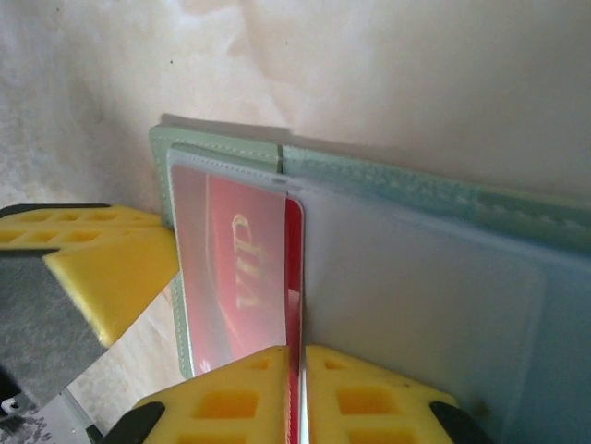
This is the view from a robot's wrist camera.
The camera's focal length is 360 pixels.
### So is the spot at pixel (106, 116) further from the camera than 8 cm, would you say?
Yes

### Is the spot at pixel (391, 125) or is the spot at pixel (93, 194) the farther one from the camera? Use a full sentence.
Checking the spot at pixel (391, 125) against the spot at pixel (93, 194), the farther from the camera turns out to be the spot at pixel (93, 194).

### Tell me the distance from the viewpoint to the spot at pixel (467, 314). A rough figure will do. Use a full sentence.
The picture puts the spot at pixel (467, 314) at a depth of 6 cm.

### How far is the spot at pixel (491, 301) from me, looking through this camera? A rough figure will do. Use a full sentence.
From the lens, the spot at pixel (491, 301) is about 6 cm away.

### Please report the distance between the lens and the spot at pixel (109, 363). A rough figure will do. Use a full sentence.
The z-distance from the camera to the spot at pixel (109, 363) is 29 cm.

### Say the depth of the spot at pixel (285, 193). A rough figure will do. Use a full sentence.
From where the picture was taken, the spot at pixel (285, 193) is about 8 cm away.

